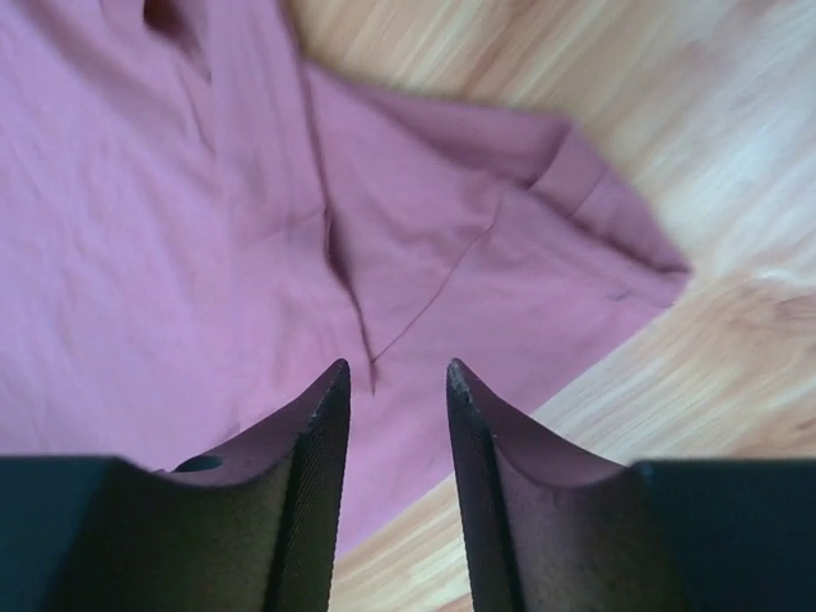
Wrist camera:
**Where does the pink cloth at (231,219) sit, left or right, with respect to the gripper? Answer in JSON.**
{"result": "left"}

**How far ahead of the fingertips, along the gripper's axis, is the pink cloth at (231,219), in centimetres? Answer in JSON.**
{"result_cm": 11.0}

